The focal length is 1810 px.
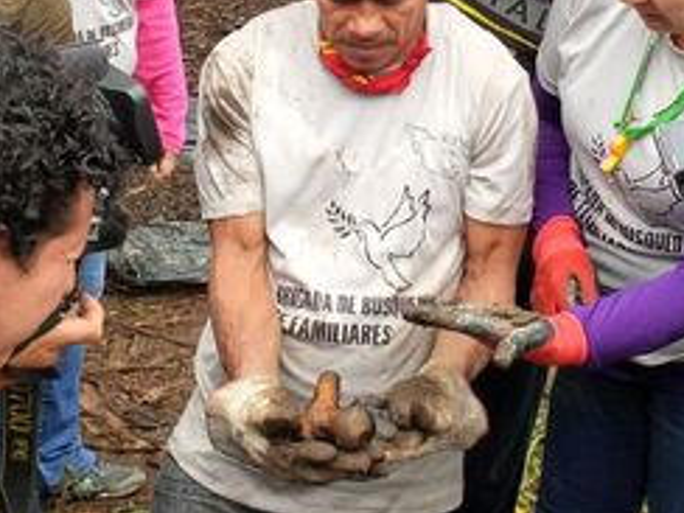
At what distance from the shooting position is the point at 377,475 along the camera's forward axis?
2897 millimetres

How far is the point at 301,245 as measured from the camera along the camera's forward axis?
3027mm

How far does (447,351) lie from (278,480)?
351 millimetres

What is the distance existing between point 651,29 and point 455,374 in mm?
656

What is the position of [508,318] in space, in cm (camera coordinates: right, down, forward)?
(27, 10, 288)

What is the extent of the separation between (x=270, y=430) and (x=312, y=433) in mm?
70

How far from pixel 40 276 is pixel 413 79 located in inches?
40.2

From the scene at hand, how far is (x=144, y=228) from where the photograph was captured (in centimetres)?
546

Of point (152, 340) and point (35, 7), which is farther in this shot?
point (152, 340)

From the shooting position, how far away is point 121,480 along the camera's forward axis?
174 inches

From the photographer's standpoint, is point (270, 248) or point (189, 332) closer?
point (270, 248)

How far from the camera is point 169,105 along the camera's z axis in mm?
4164

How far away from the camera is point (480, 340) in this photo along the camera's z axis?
113 inches

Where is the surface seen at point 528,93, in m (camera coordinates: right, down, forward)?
(0.32, -0.28, 3.07)

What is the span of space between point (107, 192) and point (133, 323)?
2904 millimetres

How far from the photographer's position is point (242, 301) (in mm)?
3009

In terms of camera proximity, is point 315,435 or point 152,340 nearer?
point 315,435

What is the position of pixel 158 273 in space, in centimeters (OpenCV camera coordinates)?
(-53, 5, 528)

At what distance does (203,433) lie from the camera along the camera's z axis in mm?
3092

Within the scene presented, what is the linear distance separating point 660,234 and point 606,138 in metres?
0.19

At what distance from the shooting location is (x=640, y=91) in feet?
9.80
